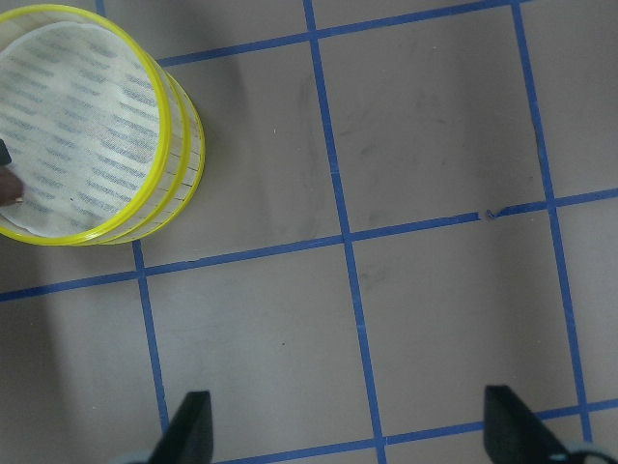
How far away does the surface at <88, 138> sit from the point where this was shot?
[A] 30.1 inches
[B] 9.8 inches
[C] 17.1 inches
C
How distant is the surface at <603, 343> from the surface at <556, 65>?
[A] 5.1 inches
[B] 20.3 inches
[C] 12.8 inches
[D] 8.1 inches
C
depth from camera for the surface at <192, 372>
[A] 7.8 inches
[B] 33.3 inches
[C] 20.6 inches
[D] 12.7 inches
C
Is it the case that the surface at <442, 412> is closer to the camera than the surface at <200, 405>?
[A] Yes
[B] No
B
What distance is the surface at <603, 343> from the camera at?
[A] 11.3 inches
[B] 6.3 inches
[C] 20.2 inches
C
